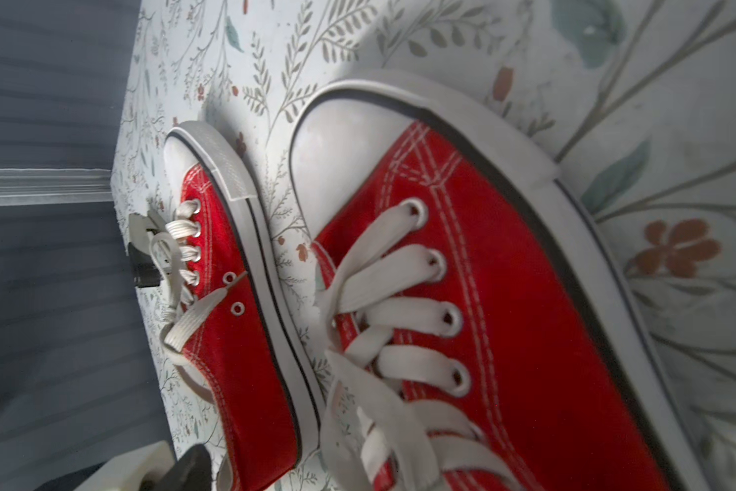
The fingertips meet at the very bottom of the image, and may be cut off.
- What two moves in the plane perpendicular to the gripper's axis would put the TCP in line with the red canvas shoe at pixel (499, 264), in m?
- right by 0.046 m / up by 0.051 m
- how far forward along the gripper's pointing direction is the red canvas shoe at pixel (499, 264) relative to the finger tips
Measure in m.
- approx. 0.017 m
